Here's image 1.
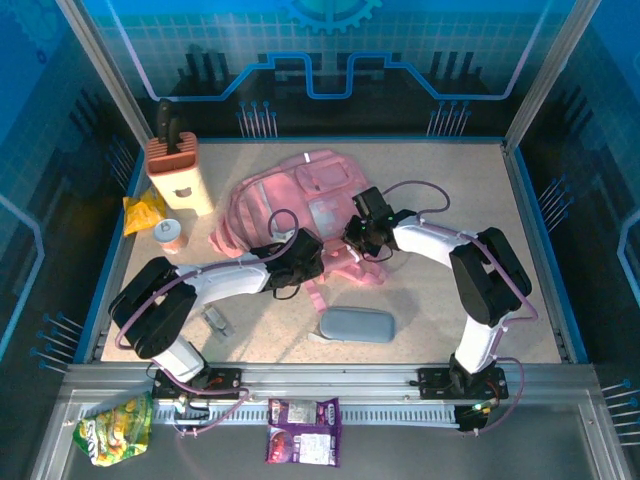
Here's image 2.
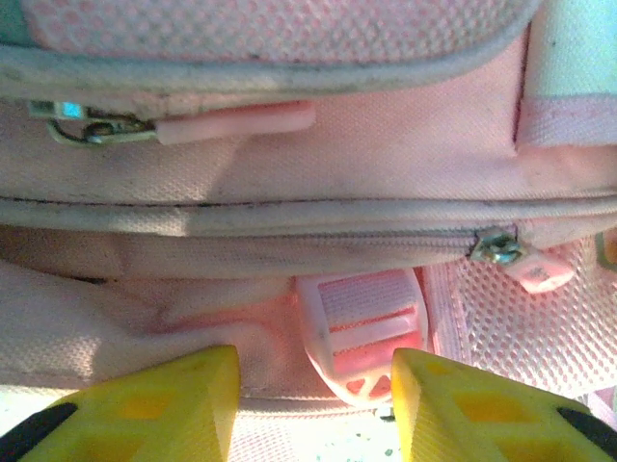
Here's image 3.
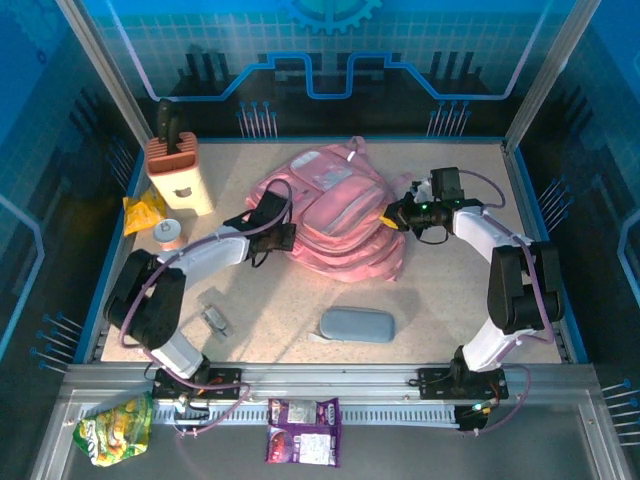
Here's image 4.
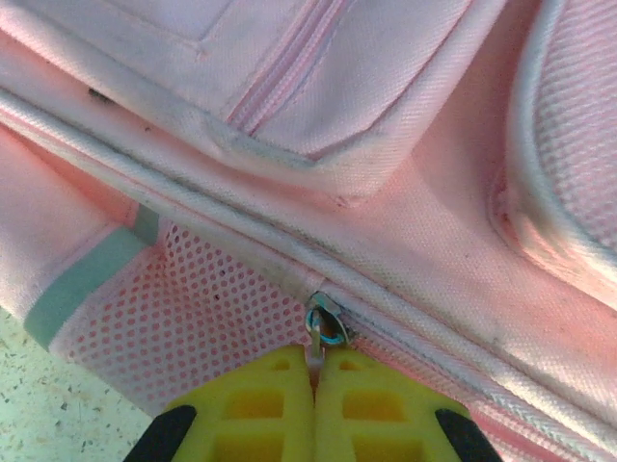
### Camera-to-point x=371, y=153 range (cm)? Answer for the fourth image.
It's 8.1 centimetres away.

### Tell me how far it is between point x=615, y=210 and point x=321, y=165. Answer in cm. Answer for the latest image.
roughly 6.1 centimetres

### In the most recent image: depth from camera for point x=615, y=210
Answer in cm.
I'd estimate 7.6 centimetres.

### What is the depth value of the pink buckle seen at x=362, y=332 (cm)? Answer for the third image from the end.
Depth: 8.4 centimetres.

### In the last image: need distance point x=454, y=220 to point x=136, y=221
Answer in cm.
Best guess: 8.9 centimetres.

